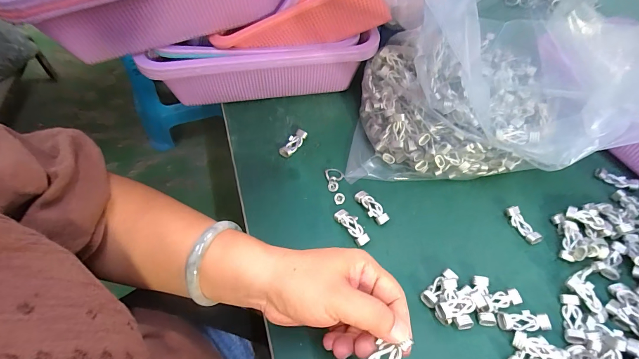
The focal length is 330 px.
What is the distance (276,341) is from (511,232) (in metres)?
0.277

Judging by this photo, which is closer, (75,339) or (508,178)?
(75,339)

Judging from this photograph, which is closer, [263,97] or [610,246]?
[610,246]

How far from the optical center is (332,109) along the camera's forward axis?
474mm

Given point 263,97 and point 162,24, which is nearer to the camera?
point 162,24

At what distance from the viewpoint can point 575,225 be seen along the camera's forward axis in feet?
1.177

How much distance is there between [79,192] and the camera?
0.759 feet

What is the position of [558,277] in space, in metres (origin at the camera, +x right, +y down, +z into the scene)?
(0.244, 0.101, 0.332)

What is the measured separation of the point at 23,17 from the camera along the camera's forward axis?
11.37 inches

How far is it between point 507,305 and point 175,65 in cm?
43.2

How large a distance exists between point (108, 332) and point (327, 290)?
12.7 centimetres

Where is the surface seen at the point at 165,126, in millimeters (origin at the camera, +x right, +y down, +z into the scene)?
(-596, -207, 1257)

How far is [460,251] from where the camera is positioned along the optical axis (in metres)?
0.347

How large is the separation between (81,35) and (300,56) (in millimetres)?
224

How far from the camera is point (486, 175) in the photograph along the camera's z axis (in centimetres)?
40.0

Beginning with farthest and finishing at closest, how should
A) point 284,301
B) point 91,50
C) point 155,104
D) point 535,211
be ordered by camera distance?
1. point 155,104
2. point 535,211
3. point 91,50
4. point 284,301

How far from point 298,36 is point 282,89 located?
0.088m

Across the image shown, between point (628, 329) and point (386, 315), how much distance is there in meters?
0.258

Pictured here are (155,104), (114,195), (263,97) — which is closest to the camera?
(114,195)

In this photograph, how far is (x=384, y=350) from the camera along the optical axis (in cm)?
22.5

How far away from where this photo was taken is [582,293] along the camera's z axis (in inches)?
12.09

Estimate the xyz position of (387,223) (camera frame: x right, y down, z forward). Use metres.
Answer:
(0.075, 0.049, 0.360)

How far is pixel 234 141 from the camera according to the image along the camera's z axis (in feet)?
1.389
